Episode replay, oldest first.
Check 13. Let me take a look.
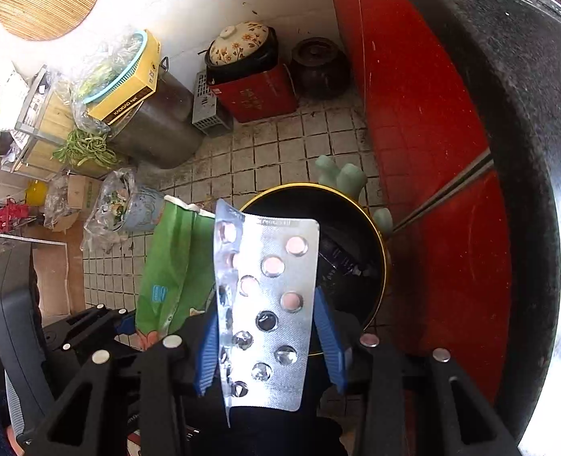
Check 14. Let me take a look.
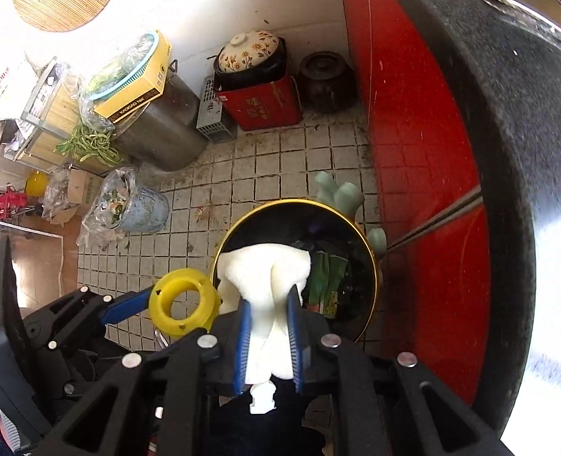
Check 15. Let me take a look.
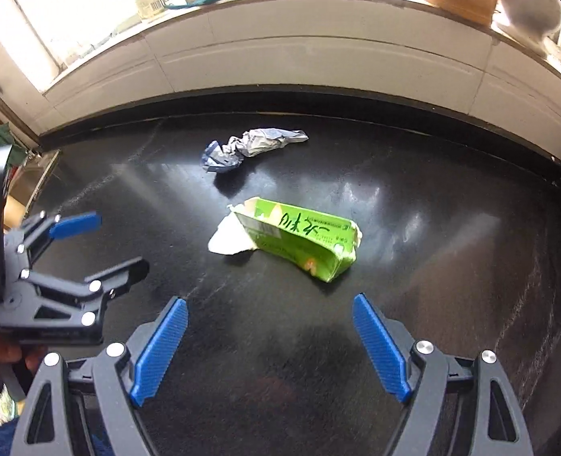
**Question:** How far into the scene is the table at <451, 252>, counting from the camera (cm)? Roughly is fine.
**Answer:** Approx. 21cm

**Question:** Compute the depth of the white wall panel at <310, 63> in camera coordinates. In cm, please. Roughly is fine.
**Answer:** Approx. 26cm

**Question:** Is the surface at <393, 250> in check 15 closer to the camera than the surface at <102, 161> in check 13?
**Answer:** Yes

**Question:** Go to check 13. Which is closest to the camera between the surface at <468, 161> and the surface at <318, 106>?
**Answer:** The surface at <468, 161>

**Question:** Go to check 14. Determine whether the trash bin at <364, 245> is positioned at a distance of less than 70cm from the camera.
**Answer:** Yes

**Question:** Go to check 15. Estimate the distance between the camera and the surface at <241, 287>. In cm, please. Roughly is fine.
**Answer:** Approx. 23cm

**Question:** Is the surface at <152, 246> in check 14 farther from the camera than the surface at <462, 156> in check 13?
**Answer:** Yes

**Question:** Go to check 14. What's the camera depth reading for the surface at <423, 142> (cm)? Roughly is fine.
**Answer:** Approx. 25cm

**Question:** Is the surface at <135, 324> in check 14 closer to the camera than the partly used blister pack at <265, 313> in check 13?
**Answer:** No

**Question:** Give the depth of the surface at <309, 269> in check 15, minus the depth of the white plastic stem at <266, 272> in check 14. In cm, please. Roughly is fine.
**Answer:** 9cm

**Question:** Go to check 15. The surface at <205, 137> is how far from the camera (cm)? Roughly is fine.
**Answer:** Approx. 33cm

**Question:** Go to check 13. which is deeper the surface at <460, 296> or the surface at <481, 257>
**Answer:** The surface at <460, 296>

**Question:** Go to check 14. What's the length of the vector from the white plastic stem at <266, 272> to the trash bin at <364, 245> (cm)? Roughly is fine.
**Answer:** Approx. 24cm

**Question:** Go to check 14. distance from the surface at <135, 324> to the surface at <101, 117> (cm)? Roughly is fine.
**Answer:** Approx. 96cm

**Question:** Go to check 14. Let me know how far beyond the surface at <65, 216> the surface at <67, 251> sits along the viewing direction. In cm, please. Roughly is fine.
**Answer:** Approx. 17cm

